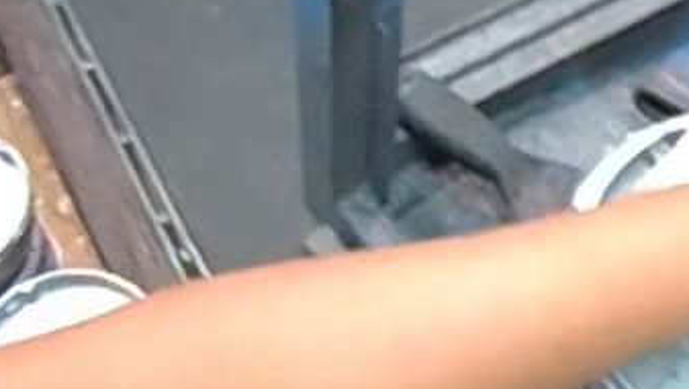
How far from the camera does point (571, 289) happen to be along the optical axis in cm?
36.3

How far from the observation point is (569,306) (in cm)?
36.1

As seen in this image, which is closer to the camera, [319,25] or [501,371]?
[501,371]

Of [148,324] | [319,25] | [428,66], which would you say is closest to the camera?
[148,324]

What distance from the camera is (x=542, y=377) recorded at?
368 mm

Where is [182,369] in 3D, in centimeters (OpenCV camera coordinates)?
(-4.2, 4.6, 32.5)

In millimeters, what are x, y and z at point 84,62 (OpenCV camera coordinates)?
(-131, -67, 624)

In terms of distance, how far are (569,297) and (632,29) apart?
48.8 cm

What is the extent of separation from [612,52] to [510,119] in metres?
0.08

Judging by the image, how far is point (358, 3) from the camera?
58.9 centimetres

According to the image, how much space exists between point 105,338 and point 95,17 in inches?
61.04

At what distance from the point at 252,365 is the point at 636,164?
0.595ft

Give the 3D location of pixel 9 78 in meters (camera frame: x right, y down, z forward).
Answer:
(-0.400, -0.138, 1.466)

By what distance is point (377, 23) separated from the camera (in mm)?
608

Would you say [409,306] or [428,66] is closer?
[409,306]

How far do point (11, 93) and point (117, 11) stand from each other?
0.39 metres

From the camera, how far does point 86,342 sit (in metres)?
0.33

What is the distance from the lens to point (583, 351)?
37.1cm

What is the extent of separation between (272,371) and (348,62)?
1.017ft

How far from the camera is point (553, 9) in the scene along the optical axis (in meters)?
0.81

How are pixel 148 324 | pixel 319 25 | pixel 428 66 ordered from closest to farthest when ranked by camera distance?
pixel 148 324 < pixel 319 25 < pixel 428 66

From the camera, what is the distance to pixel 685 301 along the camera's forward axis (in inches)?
14.82

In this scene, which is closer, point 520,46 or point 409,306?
point 409,306
